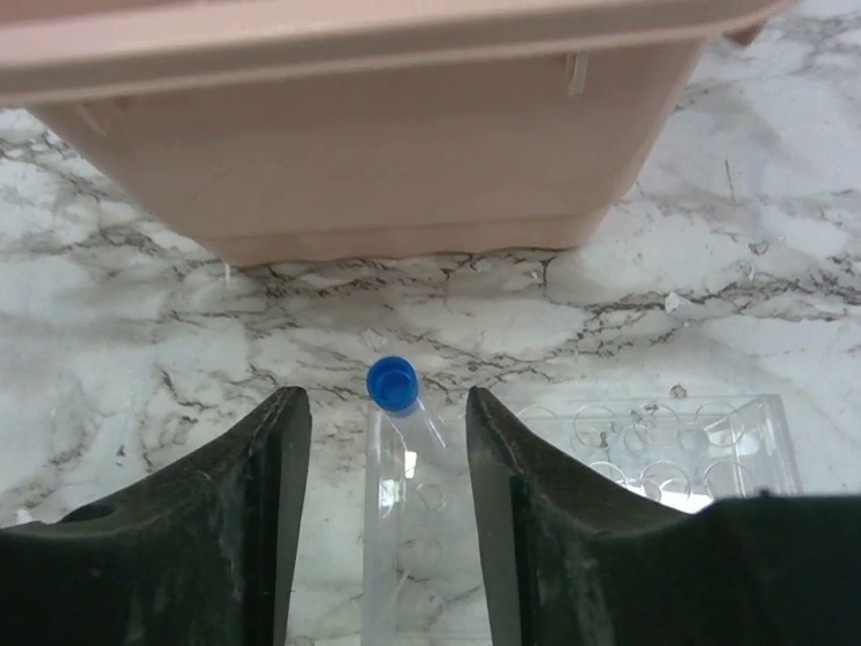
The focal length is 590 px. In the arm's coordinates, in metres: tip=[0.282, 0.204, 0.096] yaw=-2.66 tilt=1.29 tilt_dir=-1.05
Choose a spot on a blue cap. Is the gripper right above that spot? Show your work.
Blue cap: at (393, 380)
Going straight down, the gripper lands at: (386, 400)
Error right in the picture: about 0.004 m
Error up in the picture: about 0.003 m
Picture right, in the arm's axes = (cos(yaw), sin(yaw)) = (cos(-2.66), sin(-2.66)) = (-0.886, -0.463)
Picture up, in the arm's axes = (-sin(yaw), cos(yaw)) = (0.463, -0.886)
Move = error right * picture right + error up * picture up = 0.004 * (-0.886, -0.463) + 0.003 * (0.463, -0.886) = (-0.002, -0.005) m
Goal = tip + move = (0.282, 0.204) + (-0.002, -0.005) = (0.280, 0.199) m
Length of the move = sqrt((-0.002)^2 + (-0.005)^2) = 0.005 m
Lined up (within 0.02 m)? 0.005 < 0.02, so yes
